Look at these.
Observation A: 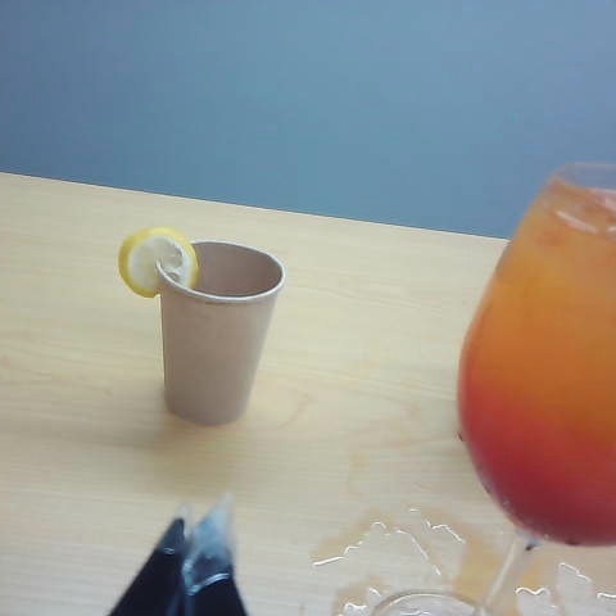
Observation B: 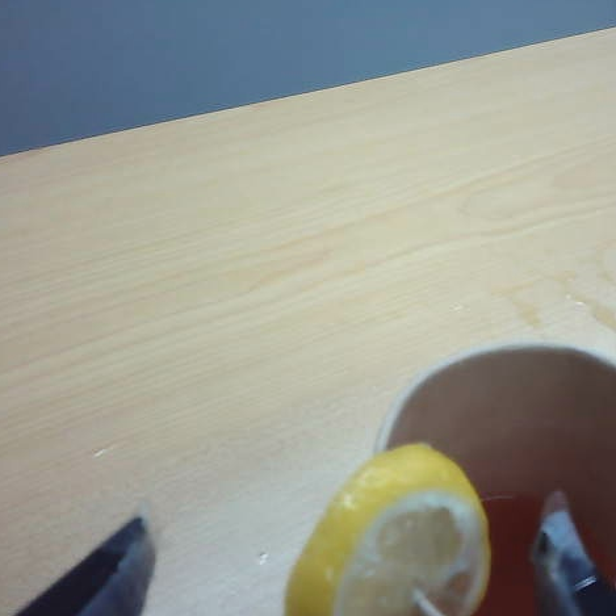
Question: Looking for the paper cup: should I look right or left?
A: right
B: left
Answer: A

